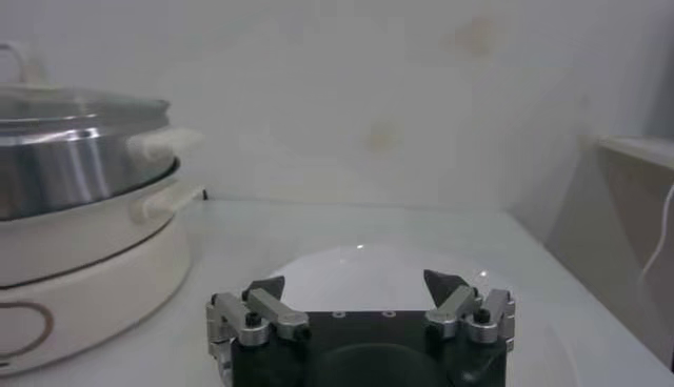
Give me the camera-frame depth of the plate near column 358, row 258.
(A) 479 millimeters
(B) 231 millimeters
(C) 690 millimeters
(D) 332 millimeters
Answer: (A) 479 millimeters
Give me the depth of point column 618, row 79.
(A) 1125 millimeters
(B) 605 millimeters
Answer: (B) 605 millimeters
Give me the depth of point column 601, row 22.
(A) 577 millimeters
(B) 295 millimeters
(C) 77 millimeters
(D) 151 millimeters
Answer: (A) 577 millimeters
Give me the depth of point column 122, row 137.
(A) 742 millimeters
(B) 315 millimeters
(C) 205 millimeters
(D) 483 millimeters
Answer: (B) 315 millimeters
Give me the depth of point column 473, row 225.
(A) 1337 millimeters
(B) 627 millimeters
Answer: (B) 627 millimeters
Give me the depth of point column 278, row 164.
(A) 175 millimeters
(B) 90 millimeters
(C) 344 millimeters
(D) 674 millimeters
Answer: (D) 674 millimeters
